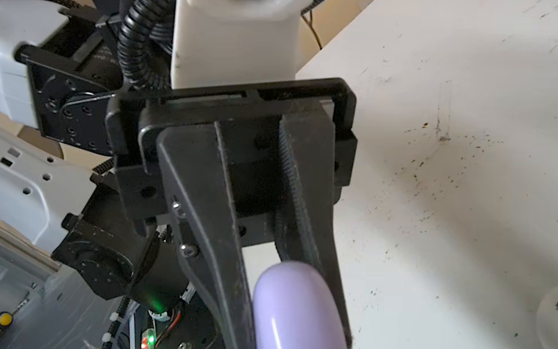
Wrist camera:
From the viewpoint of this photo, pixel column 188, row 58 is 14.3 cm away.
Pixel column 545, row 275 appears at a camera distance of 23.6 cm.
Looking at pixel column 244, row 2 and pixel column 221, row 61, the camera sits closer to pixel column 244, row 2.
The photo places pixel column 320, row 193 at a depth of 12.7 cm.
Looking through the camera, pixel column 206, row 227 is about 11.8 cm away.
The camera's distance to pixel column 33, row 156 comes out to 34.3 cm.
